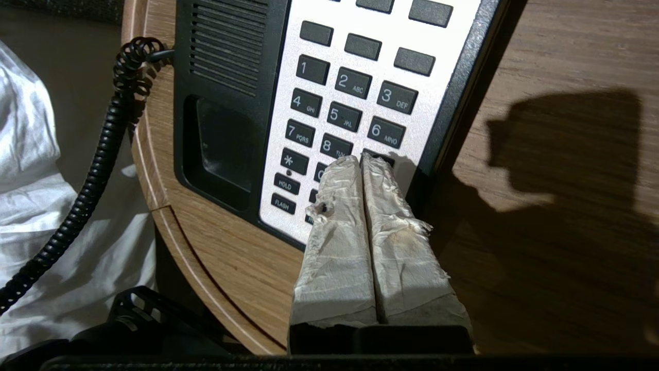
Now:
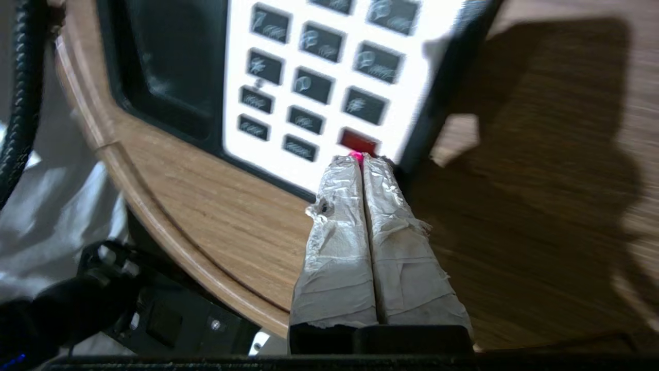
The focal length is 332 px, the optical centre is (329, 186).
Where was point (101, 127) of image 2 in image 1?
[157, 193]
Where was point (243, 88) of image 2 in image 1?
[277, 174]
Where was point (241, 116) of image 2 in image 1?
[274, 194]
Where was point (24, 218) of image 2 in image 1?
[69, 265]
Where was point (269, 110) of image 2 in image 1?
[295, 192]
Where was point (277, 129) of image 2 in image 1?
[300, 205]
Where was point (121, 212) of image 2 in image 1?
[151, 262]
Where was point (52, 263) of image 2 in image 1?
[86, 308]
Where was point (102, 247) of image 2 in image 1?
[132, 294]
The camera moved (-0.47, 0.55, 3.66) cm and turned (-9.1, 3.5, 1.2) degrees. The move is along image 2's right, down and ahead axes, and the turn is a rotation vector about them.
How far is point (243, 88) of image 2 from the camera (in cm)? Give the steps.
Match in image 1: (277, 174)
Lens distortion: small
Without the rotation = (277, 174) rotated by (9.1, -3.5, -1.2) degrees = (254, 121)
Parallax in y = 121 - 88 = 33 px
Pixels from centre = 121 - 186 = -65 px
Depth = (focal length · move down - pixels from centre · move ahead) / parallax = (332 · 0.55 - (-65) · 3.66) / 33 = (182.6 - (-237.9)) / 33 = 420.5 / 33 = 12.7 cm
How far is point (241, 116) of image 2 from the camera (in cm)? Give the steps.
Match in image 1: (274, 194)
Lens distortion: small
Without the rotation = (274, 194) rotated by (9.1, -3.5, -1.2) degrees = (252, 142)
Parallax in y = 142 - 116 = 26 px
Pixels from centre = 142 - 186 = -44 px
Depth = (focal length · move down - pixels from centre · move ahead) / parallax = (332 · 0.55 - (-44) · 3.66) / 26 = (182.6 - (-161.04)) / 26 = 343.64 / 26 = 13.2 cm
